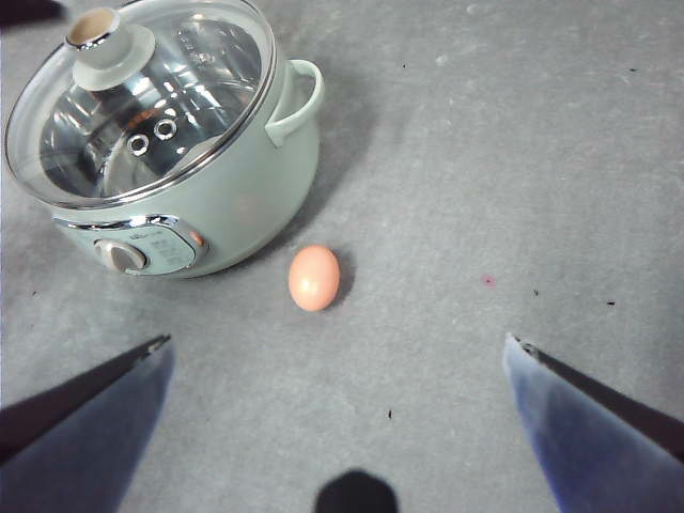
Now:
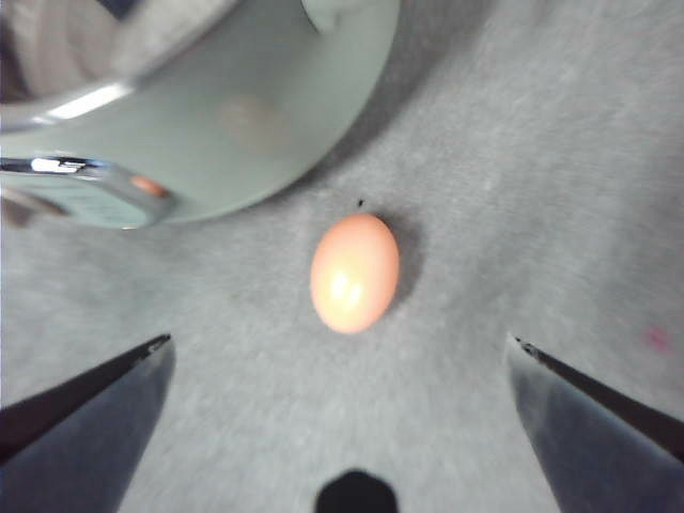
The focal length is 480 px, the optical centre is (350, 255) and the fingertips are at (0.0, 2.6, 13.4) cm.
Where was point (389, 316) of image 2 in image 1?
[339, 305]
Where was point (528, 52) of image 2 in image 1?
[394, 157]
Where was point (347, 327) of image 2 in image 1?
[312, 307]
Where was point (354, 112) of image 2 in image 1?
[303, 192]
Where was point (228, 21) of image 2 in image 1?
[228, 142]
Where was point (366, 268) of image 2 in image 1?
[320, 273]
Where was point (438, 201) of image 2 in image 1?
[358, 238]
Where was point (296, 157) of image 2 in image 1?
[271, 220]
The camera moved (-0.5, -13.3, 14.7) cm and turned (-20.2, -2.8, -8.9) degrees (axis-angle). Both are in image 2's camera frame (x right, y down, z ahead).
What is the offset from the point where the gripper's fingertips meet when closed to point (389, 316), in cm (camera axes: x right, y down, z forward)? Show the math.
Match in image 1: (339, 305)
Lens distortion: small
Without the rotation = (339, 305) rotated by (20.2, 2.8, 8.9) degrees = (368, 133)
Parallax in y = 133 - 316 = -183 px
Pixels from centre = 133 - 255 = -122 px
Depth = (focal length * move down - pixels from centre * move ahead) / parallax = (480 * (-13.3) - (-122) * 14.7) / (-183) = (-6384 - (-1793.4)) / (-183) = -4590.6 / (-183) = 25.1 cm
Right of the camera = (x - centre x) * depth / focal length = (389 - 350) * 25.1 / 480 = 2.0 cm
Down from the camera = (y - centre y) * depth / focal length = (316 - 255) * 25.1 / 480 = 3.2 cm
From the fingertips = (right, down, depth) - fingertips = (2.0, 3.2, 25.1) - (0.0, 2.6, 13.4) = (2.0, 0.6, 11.7) cm
Is that point where the fingertips would close? no
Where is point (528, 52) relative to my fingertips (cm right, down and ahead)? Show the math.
Match in image 1: (394, 157)
Lens distortion: small
Without the rotation = (394, 157) rotated by (20.2, 2.8, 8.9) degrees = (458, -31)
Parallax in y = -31 - 52 = -83 px
Pixels from centre = -31 - 255 = -286 px
Depth = (focal length * move down - pixels from centre * move ahead) / parallax = (480 * (-13.3) - (-286) * 14.7) / (-83) = (-6384 - (-4204.2)) / (-83) = -2179.8 / (-83) = 26.3 cm
Right of the camera = (x - centre x) * depth / focal length = (528 - 350) * 26.3 / 480 = 9.8 cm
Down from the camera = (y - centre y) * depth / focal length = (52 - 255) * 26.3 / 480 = -11.1 cm
From the fingertips = (right, down, depth) - fingertips = (9.8, -11.1, 26.3) - (0.0, 2.6, 13.4) = (9.8, -13.7, 12.9) cm
Is that point where the fingertips would close? no
